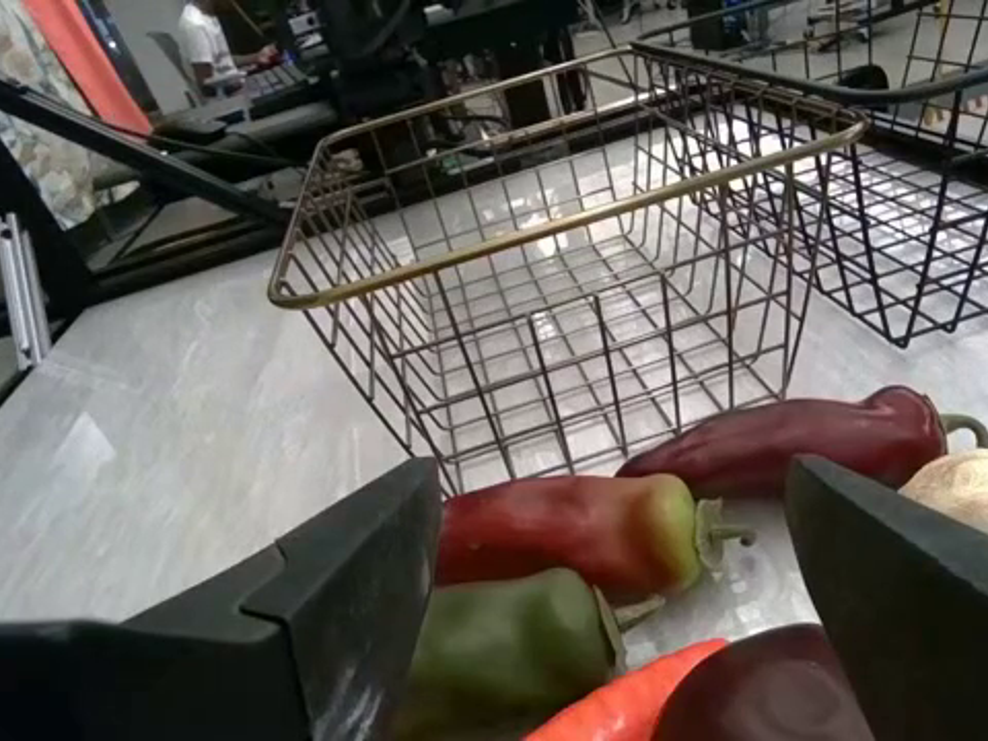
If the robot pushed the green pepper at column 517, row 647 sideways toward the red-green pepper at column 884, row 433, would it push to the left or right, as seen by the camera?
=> right
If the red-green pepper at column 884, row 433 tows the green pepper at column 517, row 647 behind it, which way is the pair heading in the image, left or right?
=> right
